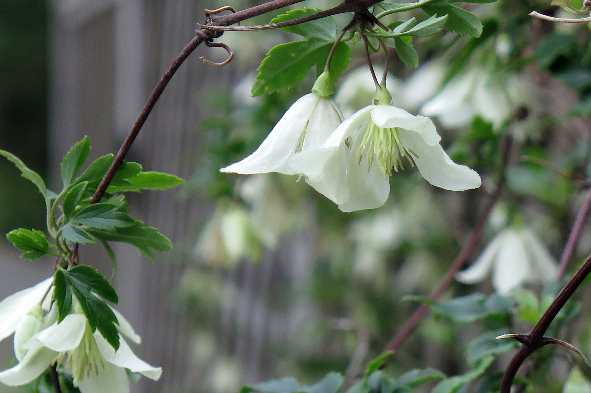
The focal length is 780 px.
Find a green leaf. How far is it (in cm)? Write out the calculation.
Position in the image: (301, 54)
Edge pixels: (251, 92), (336, 28)
Span in the image = sqrt((336 - 251)**2 + (92 - 28)**2) = 106 px
Physical span ~ 3.4 cm
Depth = focal length * physical span / span in the image = 780 * 3.4 / 106 = 25.0 cm
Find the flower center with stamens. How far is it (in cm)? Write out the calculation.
Position in the image: (384, 148)
Edge pixels: (364, 135), (413, 166)
Span in the image = sqrt((413 - 364)**2 + (166 - 135)**2) = 58 px
Physical span ~ 1.8 cm
Depth = focal length * physical span / span in the image = 780 * 1.8 / 58 = 24.2 cm
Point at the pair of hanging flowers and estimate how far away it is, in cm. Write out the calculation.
Position in the image: (354, 148)
Edge pixels: (221, 168), (477, 173)
Span in the image = sqrt((477 - 221)**2 + (173 - 168)**2) = 256 px
Physical span ~ 7.9 cm
Depth = focal length * physical span / span in the image = 780 * 7.9 / 256 = 24.1 cm
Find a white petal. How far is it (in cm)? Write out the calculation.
Position in the image: (278, 141)
Edge pixels: (247, 174), (318, 97)
Span in the image = sqrt((318 - 247)**2 + (174 - 97)**2) = 105 px
Physical span ~ 3.3 cm
Depth = focal length * physical span / span in the image = 780 * 3.3 / 105 = 24.5 cm
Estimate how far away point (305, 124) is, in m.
0.246
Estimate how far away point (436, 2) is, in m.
0.239
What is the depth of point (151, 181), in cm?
26.8
